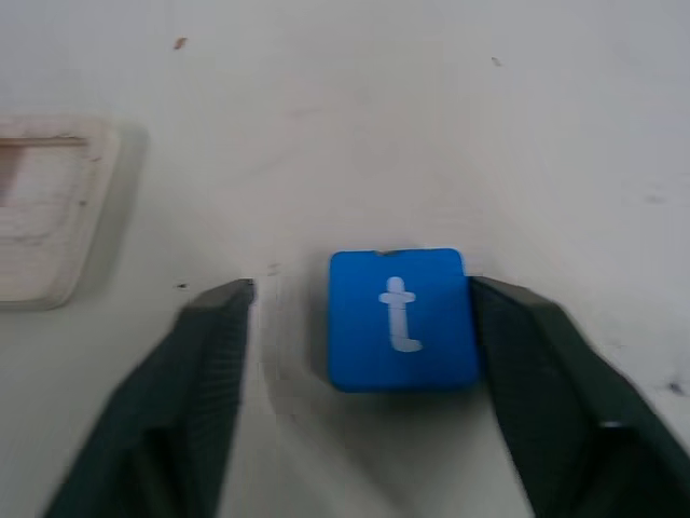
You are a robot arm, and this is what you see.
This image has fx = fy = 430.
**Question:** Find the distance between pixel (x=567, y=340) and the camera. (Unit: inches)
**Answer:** Approx. 2.7in.

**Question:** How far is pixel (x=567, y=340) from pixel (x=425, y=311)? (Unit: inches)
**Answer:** Approx. 1.3in.

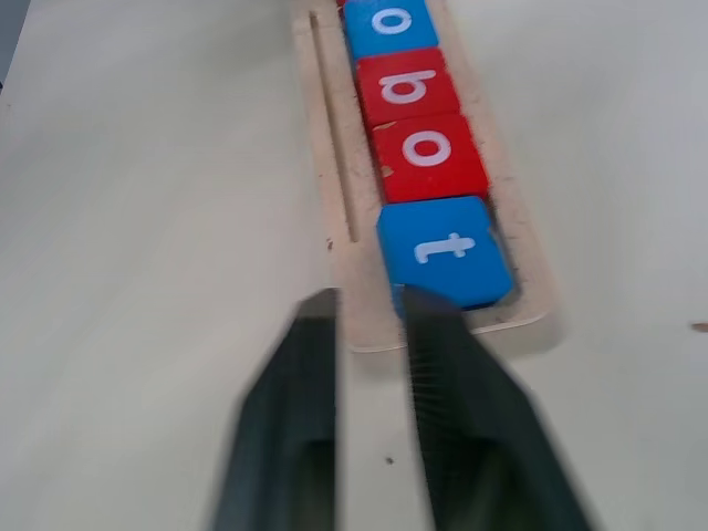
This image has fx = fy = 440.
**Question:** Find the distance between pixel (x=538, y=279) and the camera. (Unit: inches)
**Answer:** Approx. 4.9in.

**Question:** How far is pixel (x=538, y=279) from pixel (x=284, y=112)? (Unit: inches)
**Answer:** Approx. 4.1in.

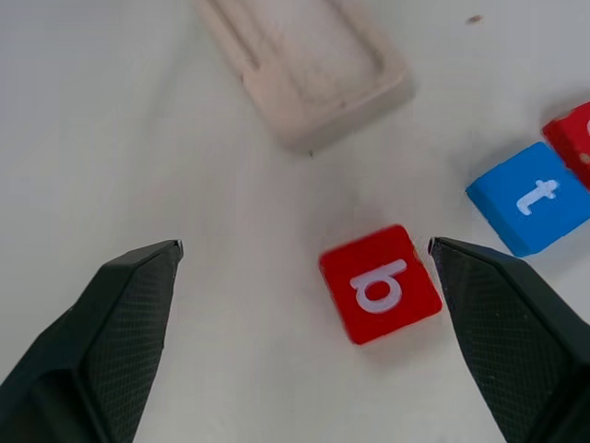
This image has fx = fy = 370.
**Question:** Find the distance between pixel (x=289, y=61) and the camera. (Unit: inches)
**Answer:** Approx. 6.6in.

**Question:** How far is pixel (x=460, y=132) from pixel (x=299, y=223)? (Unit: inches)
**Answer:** Approx. 3.2in.

